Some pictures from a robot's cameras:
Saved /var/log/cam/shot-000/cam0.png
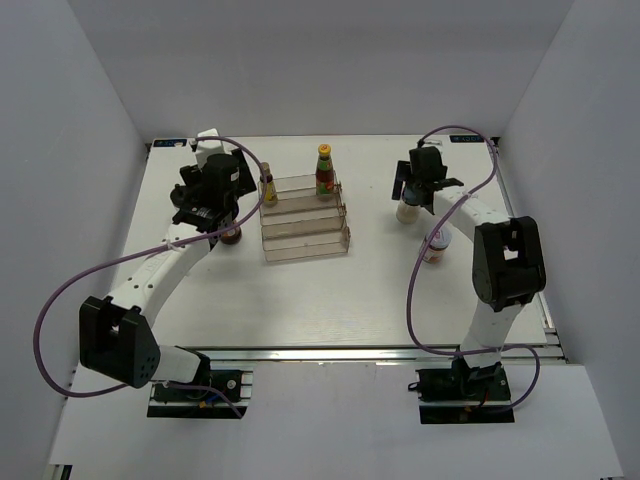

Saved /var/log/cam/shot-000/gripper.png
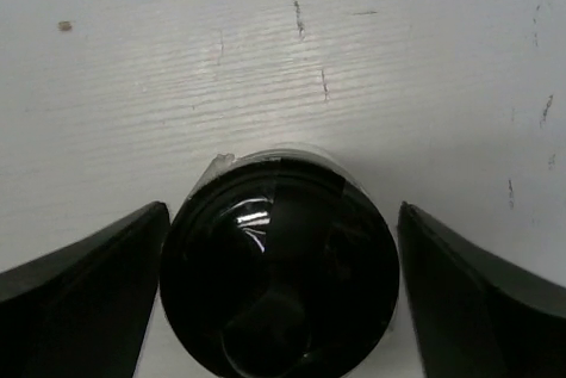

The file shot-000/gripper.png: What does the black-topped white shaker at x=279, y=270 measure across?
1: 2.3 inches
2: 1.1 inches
1
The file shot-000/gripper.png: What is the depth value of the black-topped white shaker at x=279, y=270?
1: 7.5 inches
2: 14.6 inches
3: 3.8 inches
3
